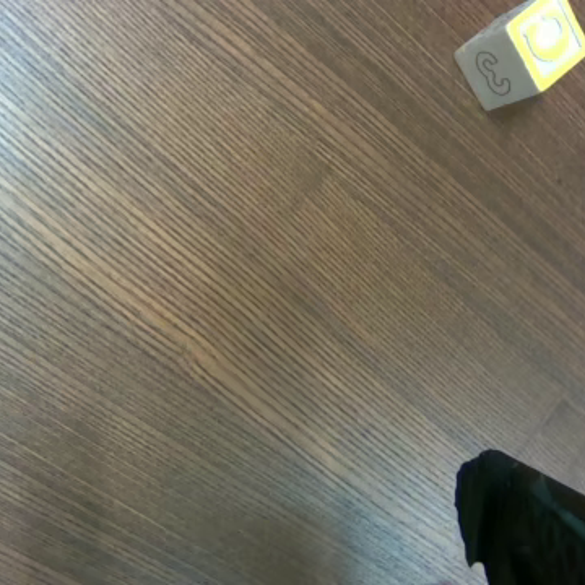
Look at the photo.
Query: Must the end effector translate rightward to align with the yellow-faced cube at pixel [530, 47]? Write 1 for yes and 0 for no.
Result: 1
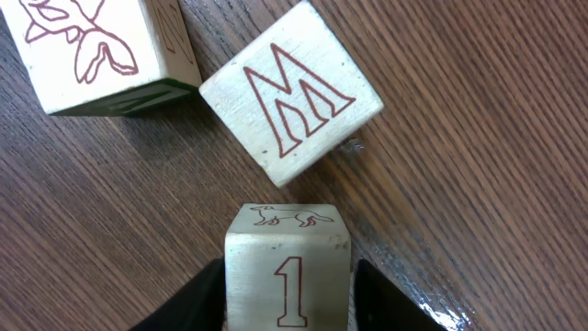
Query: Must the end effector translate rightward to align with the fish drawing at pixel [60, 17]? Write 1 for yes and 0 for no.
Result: 0
